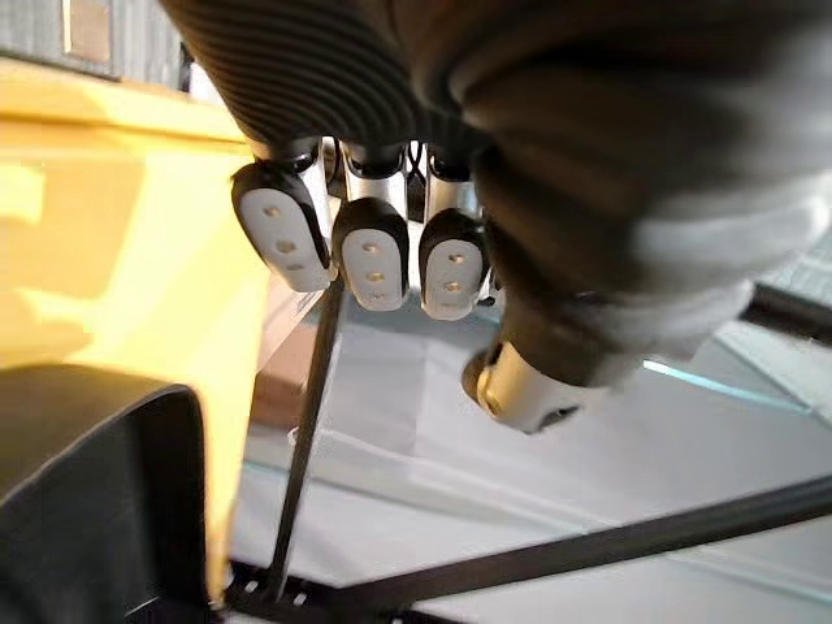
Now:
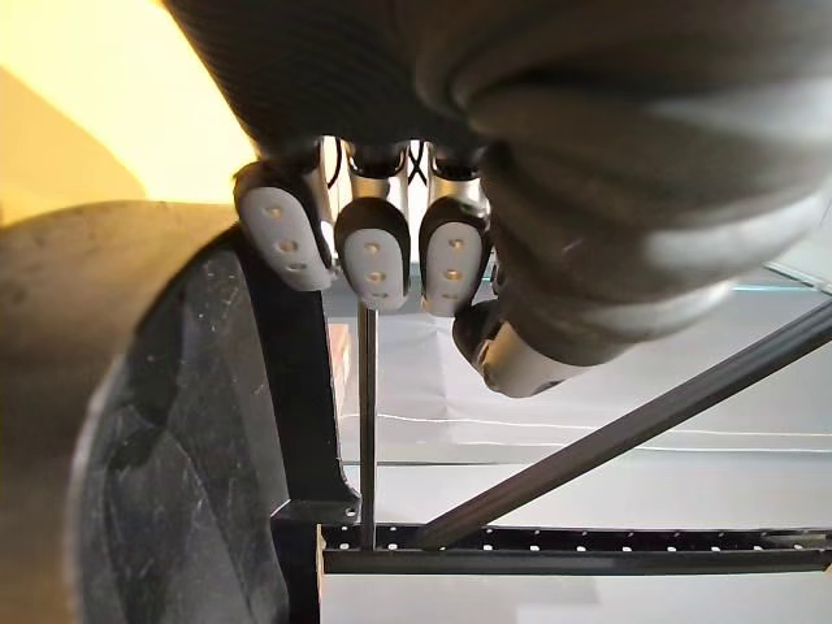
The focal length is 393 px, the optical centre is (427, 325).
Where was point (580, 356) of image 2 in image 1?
on the gripper
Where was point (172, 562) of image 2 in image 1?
out of view
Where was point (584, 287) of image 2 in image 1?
on the gripper
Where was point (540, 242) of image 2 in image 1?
on the gripper
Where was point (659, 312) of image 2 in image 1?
on the gripper
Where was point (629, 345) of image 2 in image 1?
on the gripper
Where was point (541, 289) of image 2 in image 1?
on the gripper
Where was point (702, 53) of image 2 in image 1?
on the gripper
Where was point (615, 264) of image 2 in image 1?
on the gripper
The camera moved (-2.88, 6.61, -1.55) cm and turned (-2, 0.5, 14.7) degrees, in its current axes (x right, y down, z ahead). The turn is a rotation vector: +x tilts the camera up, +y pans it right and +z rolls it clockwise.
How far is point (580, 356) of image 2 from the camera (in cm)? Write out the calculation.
Match in image 1: it moves with the camera, so can't triangulate
Depth by eye ≈ 7.5 cm
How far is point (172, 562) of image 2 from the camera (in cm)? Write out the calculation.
Match in image 1: out of view, so can't triangulate
Depth by eye ≈ 11.3 cm
